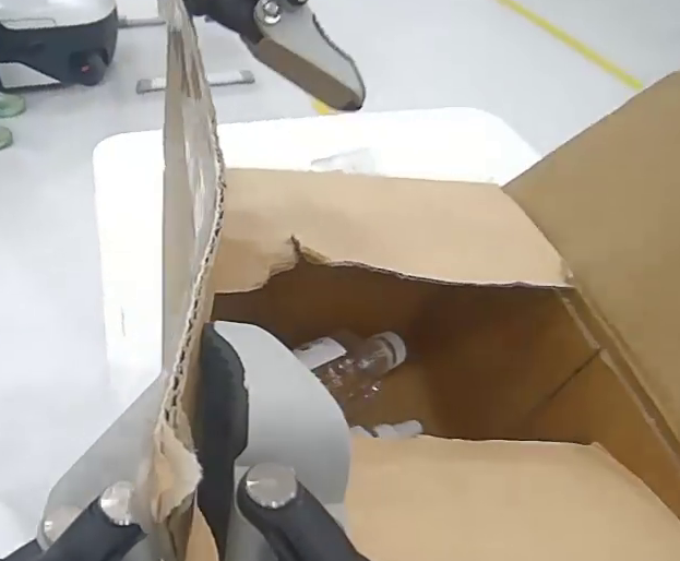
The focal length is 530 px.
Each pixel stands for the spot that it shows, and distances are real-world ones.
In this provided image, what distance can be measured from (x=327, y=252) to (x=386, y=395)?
17.9 centimetres

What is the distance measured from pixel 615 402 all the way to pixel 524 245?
11.0cm

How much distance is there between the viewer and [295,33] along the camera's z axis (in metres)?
0.21

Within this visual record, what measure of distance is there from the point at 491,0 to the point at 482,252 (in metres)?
3.42

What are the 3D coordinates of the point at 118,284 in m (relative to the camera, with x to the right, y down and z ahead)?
(-0.225, 0.000, 0.504)

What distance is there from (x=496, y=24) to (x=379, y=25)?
62.1 cm

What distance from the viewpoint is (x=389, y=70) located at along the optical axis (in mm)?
2521

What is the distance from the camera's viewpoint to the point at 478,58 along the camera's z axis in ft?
8.91

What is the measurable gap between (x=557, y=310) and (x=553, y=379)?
0.04m

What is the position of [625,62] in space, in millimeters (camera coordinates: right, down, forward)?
(1306, -1006, 2911)

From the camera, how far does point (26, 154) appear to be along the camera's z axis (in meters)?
1.67

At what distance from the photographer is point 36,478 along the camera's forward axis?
2.950 feet

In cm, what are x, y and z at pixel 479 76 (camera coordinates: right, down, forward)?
(56.7, -86.2, 257.0)

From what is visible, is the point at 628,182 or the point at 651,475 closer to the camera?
the point at 651,475

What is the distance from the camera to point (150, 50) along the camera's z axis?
2.38 meters

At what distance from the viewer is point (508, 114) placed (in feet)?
7.72

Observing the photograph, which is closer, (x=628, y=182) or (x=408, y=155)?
(x=628, y=182)

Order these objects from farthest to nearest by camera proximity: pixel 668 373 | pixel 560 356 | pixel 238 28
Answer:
pixel 560 356 → pixel 668 373 → pixel 238 28

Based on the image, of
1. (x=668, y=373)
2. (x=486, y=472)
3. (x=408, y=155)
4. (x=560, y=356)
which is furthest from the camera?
(x=408, y=155)

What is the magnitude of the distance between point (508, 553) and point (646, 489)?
4.02 inches

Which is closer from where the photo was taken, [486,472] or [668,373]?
[486,472]

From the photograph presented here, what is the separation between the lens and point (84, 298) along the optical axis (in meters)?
1.26

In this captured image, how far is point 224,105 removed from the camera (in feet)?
6.97
